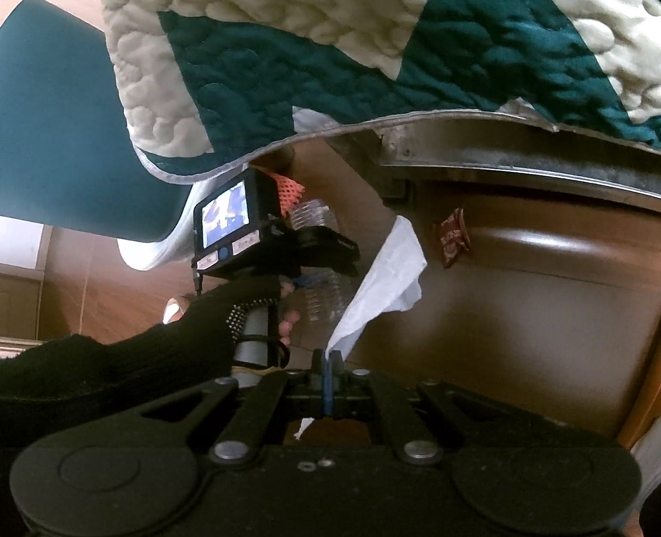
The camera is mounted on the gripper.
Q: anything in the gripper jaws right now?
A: a thin white tissue-like sheet
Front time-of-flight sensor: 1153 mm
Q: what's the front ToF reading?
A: The front time-of-flight sensor reads 1153 mm.
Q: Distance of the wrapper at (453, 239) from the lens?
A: 33.2 centimeters
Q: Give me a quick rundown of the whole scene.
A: Wrist-cam view looking down at a brown floor beside something covered with a green and cream quilted cover. A black gripper is at the bottom, with a white tissue-like sheet at its tips and a small dark red wrapper further off. On the left, a hand in a black sleeve holds a handheld device with a lit screen, near a clear plastic item and some orange mesh.
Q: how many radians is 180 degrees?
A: pi, about 3.14 rad
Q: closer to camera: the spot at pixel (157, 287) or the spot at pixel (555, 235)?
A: the spot at pixel (555, 235)
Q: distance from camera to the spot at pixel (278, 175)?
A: 45.8 centimeters
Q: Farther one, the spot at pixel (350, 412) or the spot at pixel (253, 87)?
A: the spot at pixel (253, 87)
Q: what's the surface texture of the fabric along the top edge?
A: quilted, puffy stitched pattern
